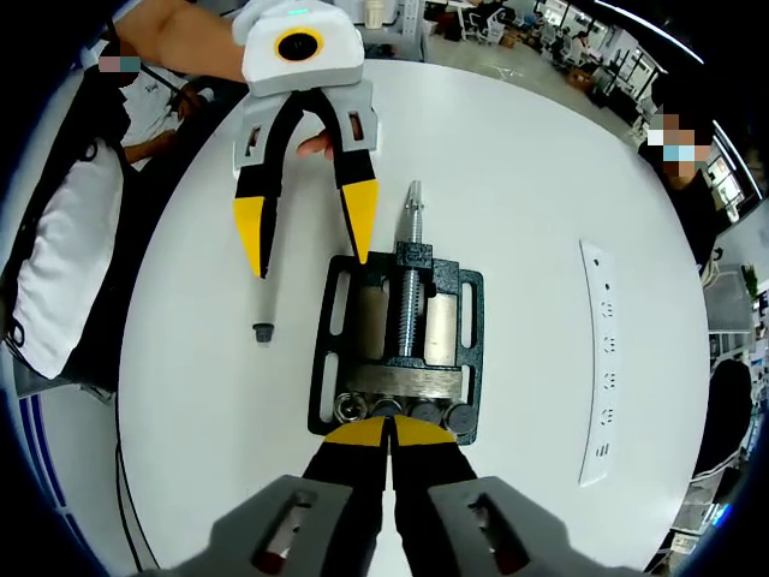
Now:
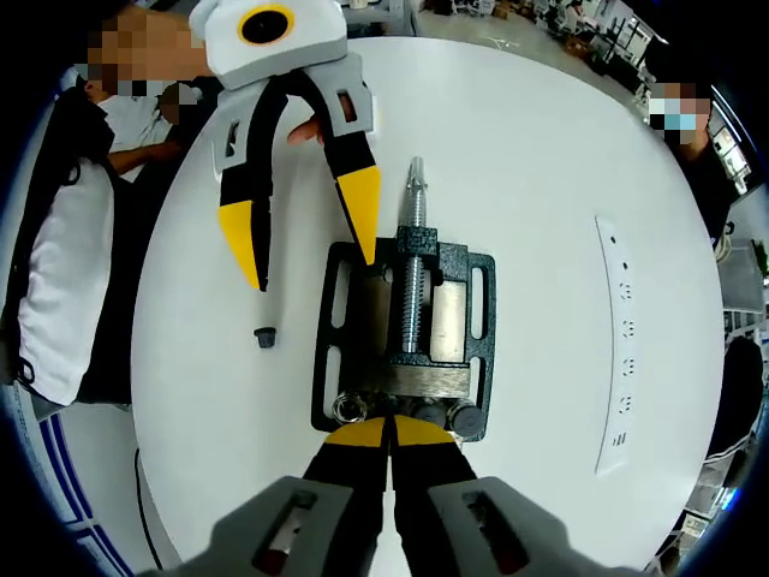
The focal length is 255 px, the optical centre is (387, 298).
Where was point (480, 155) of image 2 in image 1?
[474, 180]
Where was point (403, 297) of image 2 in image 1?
[399, 306]
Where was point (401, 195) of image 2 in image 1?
[400, 213]
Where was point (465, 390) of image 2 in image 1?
[457, 391]
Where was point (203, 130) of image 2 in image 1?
[217, 131]
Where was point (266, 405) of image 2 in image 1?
[258, 405]
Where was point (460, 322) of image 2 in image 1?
[452, 331]
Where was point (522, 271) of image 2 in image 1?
[508, 288]
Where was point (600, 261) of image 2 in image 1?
[582, 281]
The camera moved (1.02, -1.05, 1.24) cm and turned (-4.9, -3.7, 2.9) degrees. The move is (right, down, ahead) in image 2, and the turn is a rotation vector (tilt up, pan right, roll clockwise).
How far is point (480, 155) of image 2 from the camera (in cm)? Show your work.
In image 1: (474, 180)
Lens distortion: too large to triangulate
Estimated depth ≈ 23.0 cm
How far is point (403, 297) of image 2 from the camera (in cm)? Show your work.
In image 1: (399, 306)
Lens distortion: small
Without the rotation = (399, 306) rotated by (4.9, 3.7, -2.9) degrees = (415, 283)
Disparity in y = 283 - 297 = -14 px
Pixels from centre = 283 - 298 = -15 px
Depth = (focal length * move down - pixels from centre * move ahead) / disparity = (255 * (-1.05) - (-15) * 1.24) / (-14) = (-267.75 - (-18.6)) / (-14) = -249.15 / (-14) = 17.8 cm
